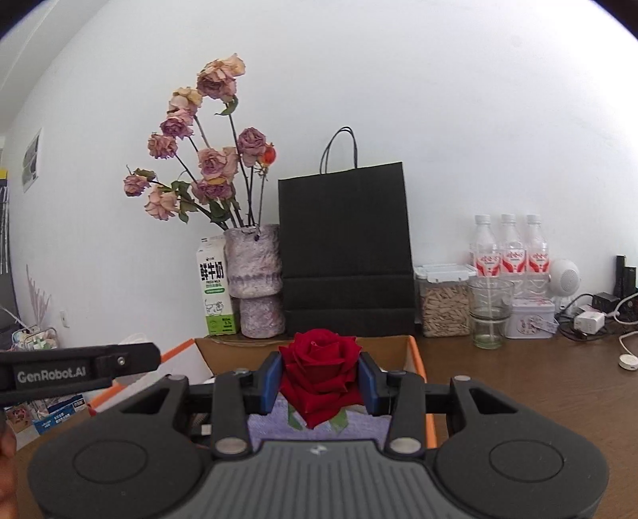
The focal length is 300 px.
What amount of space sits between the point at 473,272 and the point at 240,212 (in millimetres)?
482

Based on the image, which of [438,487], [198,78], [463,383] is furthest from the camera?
[198,78]

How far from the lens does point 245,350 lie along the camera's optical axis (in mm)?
421

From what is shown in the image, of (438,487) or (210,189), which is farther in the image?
(210,189)

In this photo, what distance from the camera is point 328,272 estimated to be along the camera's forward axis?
0.564 metres

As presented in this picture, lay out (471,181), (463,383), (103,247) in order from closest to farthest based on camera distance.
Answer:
1. (463,383)
2. (471,181)
3. (103,247)

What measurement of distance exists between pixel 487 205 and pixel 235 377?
2.071 ft

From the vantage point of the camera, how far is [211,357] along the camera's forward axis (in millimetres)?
437

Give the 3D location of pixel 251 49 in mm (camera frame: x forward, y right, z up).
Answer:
(609, -188, 662)

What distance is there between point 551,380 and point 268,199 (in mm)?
679

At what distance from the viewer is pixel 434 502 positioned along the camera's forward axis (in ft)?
0.126

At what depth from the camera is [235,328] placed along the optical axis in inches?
26.82

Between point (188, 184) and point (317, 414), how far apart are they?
2.072 ft

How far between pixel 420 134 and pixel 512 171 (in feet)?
0.721

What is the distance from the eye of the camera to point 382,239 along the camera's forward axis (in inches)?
20.34

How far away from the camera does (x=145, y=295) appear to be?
0.874m

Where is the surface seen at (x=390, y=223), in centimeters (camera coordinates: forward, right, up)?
(50.6, 12.4, 11.5)

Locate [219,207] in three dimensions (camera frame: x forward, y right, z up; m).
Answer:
(0.600, -0.216, 0.175)

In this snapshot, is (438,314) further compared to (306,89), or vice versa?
(306,89)

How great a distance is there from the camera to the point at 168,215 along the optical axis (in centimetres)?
54.0

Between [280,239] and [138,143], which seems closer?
[280,239]

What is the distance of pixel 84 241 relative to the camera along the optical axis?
0.947 metres

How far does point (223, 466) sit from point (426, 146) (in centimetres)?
66.2
